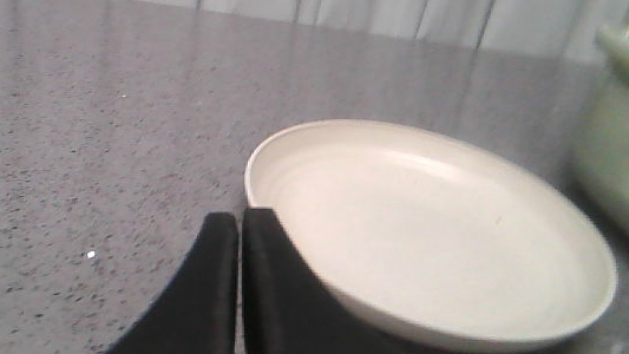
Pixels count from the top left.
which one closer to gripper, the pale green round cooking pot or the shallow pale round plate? shallow pale round plate
